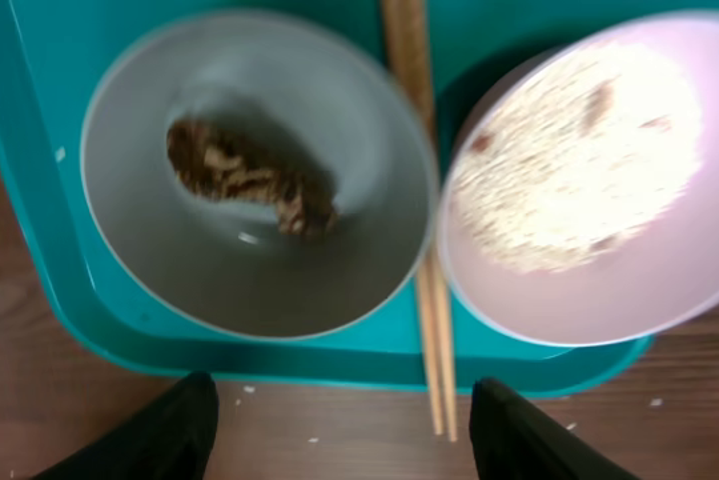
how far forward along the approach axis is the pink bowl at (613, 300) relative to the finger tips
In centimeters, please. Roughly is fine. 8 cm ahead.
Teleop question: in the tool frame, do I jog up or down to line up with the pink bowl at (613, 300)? The gripper should go down.
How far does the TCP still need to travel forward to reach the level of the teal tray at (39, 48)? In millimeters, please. The teal tray at (39, 48) is 116 mm ahead.
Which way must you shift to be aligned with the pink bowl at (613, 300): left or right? It's right for the pink bowl at (613, 300).
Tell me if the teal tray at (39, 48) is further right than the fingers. No
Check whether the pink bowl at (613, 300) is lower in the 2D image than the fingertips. No.
